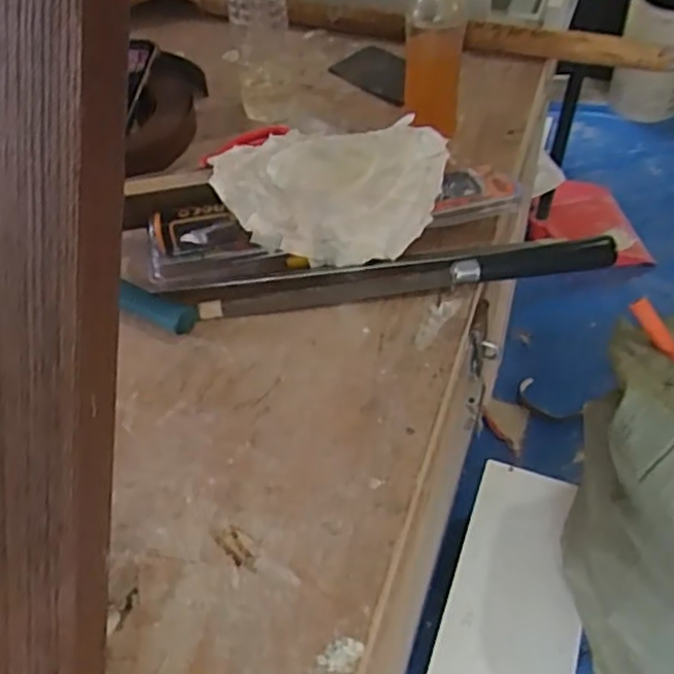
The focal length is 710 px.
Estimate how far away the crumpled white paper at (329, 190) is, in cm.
60.3
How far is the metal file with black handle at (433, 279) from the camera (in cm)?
56.0
